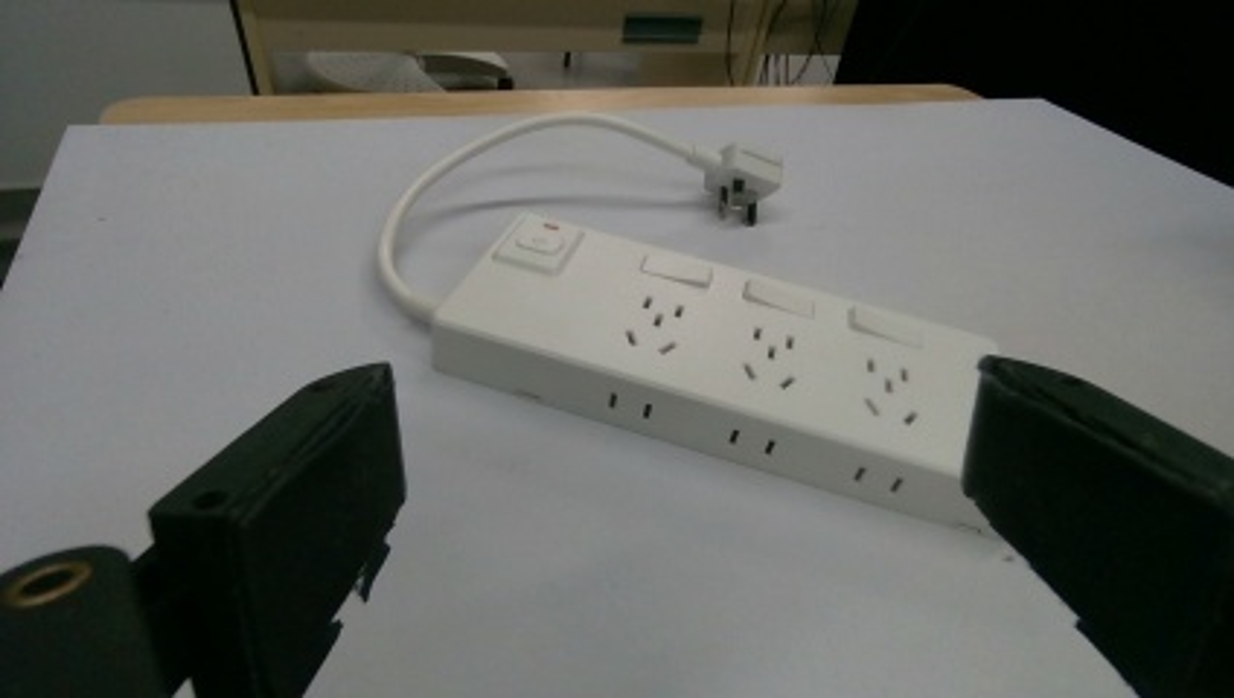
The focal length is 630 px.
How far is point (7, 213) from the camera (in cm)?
123.3
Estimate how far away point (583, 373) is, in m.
0.222
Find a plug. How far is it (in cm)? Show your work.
Location: (743, 178)
Opposite edges: (704, 167), (769, 193)
Apparent span = √((769 - 704)² + (193 - 167)²) = 70 px
Real span ≈ 4.0 cm
Distance = focal length · real span / apparent span = 630 · 4.0 / 70 = 36.0 cm
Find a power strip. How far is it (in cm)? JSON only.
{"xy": [790, 379], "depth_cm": 22.7}
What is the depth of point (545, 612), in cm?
17.5
